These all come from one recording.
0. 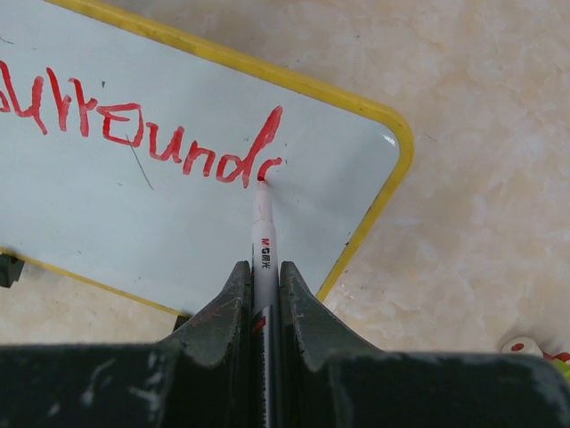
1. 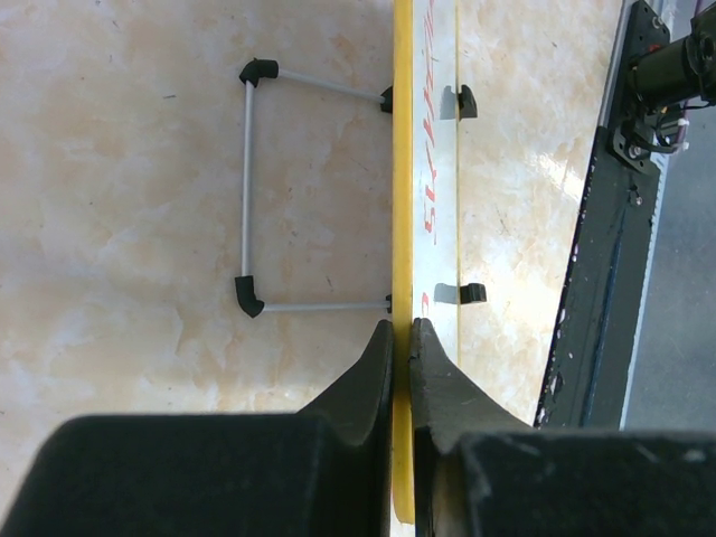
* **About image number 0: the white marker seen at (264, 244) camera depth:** 145 mm
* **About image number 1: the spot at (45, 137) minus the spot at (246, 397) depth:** -41 mm
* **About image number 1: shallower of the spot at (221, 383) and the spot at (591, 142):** the spot at (221, 383)
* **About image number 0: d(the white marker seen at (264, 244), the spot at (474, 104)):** 273 mm
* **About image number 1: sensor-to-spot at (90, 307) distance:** 262 mm
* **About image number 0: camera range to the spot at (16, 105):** 187 mm
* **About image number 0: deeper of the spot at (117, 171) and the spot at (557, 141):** the spot at (557, 141)
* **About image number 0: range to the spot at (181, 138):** 177 mm
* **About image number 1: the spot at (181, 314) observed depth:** 283 mm
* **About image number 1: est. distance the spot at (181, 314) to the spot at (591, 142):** 423 mm
